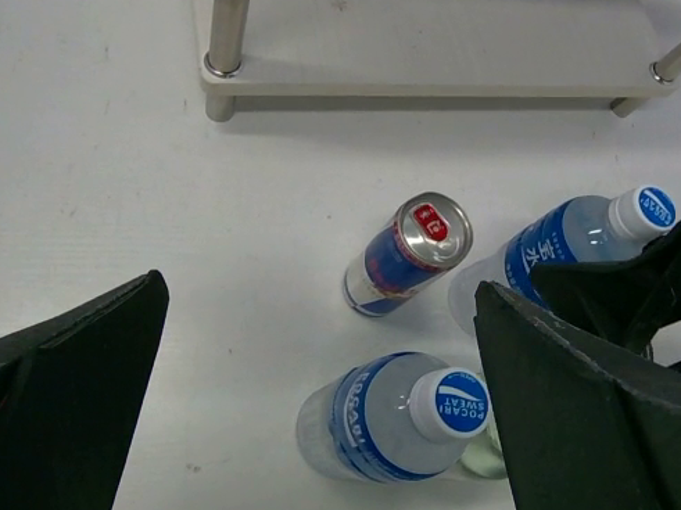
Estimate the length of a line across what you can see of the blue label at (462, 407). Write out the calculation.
True size ~ 2.4 cm
Edge pixels: (462, 372), (462, 431)
Size in the image = 431 - 372 = 59 px
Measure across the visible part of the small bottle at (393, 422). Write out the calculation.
True size ~ 6.0 cm
Edge pixels: (393, 355), (393, 481)
Size in the image = 481 - 355 = 126 px
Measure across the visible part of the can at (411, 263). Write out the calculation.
True size ~ 4.6 cm
Edge pixels: (380, 232), (430, 281)
Size in the image = sqrt((430 - 380)**2 + (281 - 232)**2) = 70 px
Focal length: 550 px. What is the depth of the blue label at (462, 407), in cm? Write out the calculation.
Depth = focal length * true size / size in the image = 550 * 2.4 / 59 = 22.4 cm
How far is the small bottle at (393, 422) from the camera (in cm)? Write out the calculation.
Depth = focal length * true size / size in the image = 550 * 6.0 / 126 = 26.2 cm
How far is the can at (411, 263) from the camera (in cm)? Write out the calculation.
Depth = focal length * true size / size in the image = 550 * 4.6 / 70 = 36.1 cm
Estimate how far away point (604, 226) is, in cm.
32.1
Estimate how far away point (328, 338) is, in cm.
43.6
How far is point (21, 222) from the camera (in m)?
0.41
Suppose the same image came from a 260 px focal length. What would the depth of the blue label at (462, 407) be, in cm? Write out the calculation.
Depth = focal length * true size / size in the image = 260 * 2.4 / 59 = 10.6 cm
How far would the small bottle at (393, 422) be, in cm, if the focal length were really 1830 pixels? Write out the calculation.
Depth = focal length * true size / size in the image = 1830 * 6.0 / 126 = 87.1 cm
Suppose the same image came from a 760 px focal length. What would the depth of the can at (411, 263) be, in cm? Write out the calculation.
Depth = focal length * true size / size in the image = 760 * 4.6 / 70 = 49.9 cm
